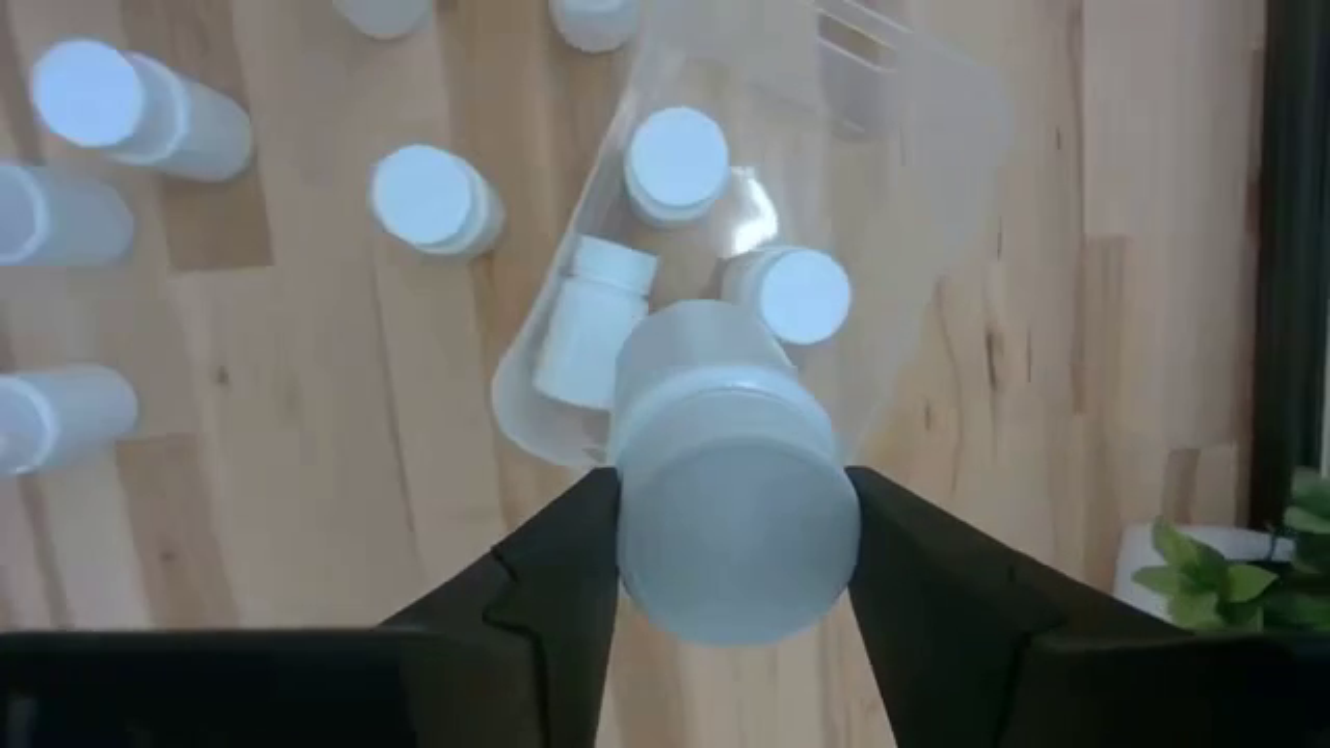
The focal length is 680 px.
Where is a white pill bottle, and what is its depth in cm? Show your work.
Location: (726, 489)
Endpoints: (622, 480), (841, 462)
Apparent size = √((841 − 622)² + (480 − 462)²) = 220 px
Real size ≈ 3.1 cm
Distance = focal length × real size ÷ apparent size = 680 × 3.1 ÷ 220 = 9.6 cm
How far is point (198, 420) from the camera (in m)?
0.316
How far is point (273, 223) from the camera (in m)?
0.307
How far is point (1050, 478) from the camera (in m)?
0.356
